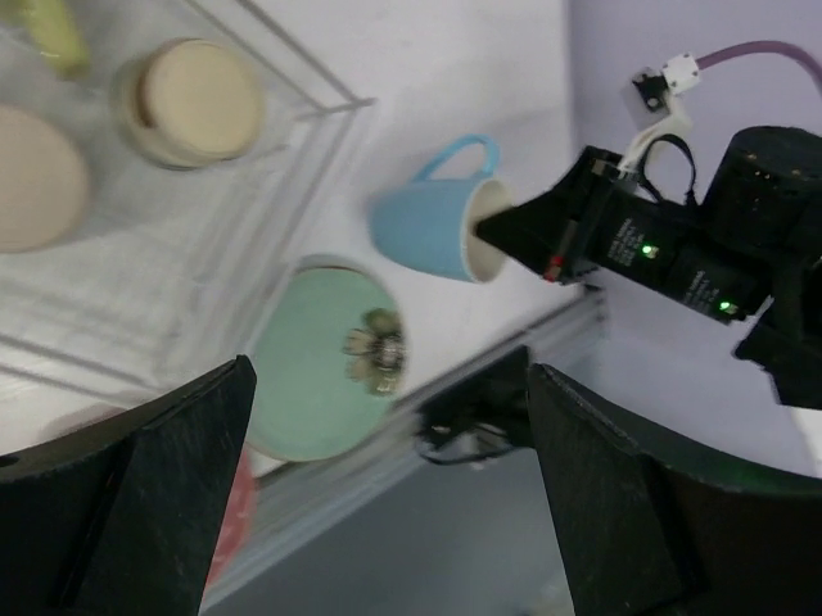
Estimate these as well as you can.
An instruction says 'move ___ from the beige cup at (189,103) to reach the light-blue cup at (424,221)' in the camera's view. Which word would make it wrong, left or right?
left
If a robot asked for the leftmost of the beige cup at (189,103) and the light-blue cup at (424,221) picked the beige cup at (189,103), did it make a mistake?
no
